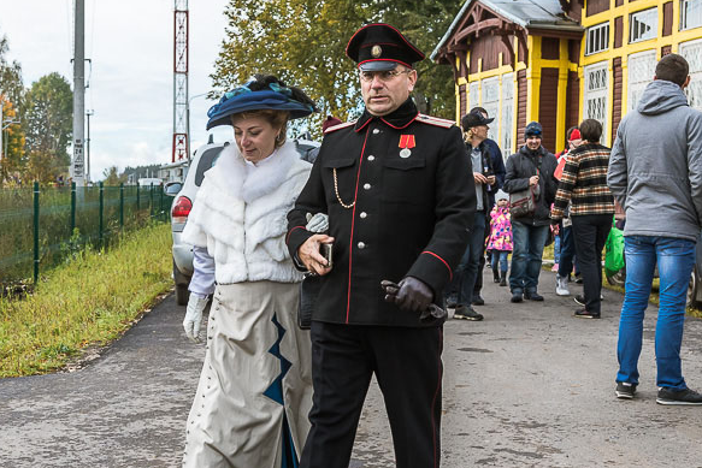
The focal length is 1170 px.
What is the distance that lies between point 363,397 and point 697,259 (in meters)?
8.03

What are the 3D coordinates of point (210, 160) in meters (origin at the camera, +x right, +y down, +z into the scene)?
(-1.48, -0.77, 12.22)

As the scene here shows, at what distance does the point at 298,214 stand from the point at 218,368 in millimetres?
665

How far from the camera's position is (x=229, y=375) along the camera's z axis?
441 cm

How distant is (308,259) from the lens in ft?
13.9

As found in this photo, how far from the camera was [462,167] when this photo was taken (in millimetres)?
4217

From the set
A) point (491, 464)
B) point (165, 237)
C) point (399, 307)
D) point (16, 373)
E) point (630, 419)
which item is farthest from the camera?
point (165, 237)

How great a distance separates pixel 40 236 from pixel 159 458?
9.93 m

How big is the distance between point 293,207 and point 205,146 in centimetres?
808

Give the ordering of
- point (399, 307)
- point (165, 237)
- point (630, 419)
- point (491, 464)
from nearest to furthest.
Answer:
point (399, 307)
point (491, 464)
point (630, 419)
point (165, 237)

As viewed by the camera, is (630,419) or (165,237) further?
(165,237)

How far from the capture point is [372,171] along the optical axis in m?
4.27

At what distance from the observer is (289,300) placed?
4516 mm

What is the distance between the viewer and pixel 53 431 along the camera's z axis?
6.63m

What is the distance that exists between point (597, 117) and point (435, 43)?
13.4m

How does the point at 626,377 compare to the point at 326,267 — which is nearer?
the point at 326,267

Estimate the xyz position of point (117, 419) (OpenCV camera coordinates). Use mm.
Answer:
(-1411, 1120, 6962)

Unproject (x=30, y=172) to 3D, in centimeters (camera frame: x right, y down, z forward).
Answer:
(-841, -161, 3030)

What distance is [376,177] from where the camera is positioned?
426cm

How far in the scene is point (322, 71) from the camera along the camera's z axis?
135 ft

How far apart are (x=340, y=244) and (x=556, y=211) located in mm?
8447

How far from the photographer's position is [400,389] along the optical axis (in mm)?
4250

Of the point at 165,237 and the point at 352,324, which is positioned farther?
the point at 165,237
